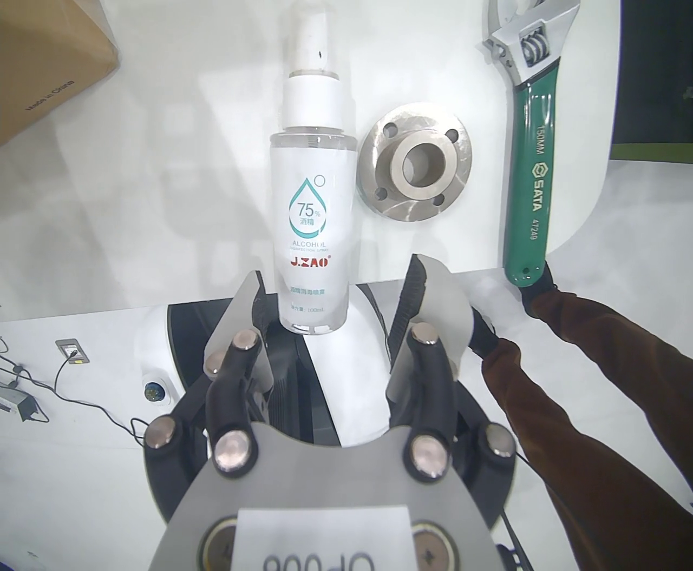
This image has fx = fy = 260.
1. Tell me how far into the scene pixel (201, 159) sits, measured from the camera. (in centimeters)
Maybe 13.9 centimeters.
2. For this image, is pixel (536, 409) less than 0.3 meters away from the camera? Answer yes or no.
no
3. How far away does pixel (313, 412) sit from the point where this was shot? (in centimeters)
Estimated at 61.2 centimeters.
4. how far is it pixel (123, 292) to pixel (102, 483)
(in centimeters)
roughly 200.7 centimeters
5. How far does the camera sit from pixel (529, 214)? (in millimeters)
Depth: 131 millimeters.
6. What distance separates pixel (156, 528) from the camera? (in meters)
Looks like 1.364 meters.
